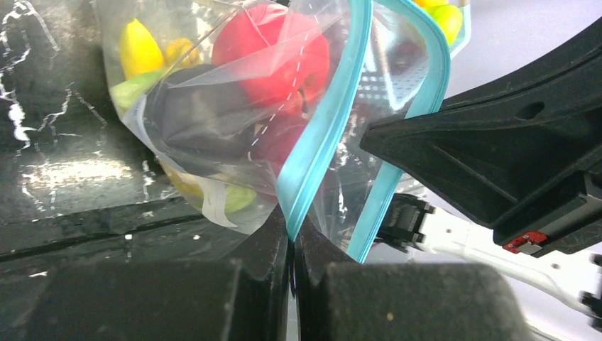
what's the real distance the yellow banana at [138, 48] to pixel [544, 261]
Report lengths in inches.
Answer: 19.7 inches
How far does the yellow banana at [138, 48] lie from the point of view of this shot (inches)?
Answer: 10.9 inches
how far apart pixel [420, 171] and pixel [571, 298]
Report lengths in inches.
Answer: 12.8 inches
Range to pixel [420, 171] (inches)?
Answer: 6.6 inches
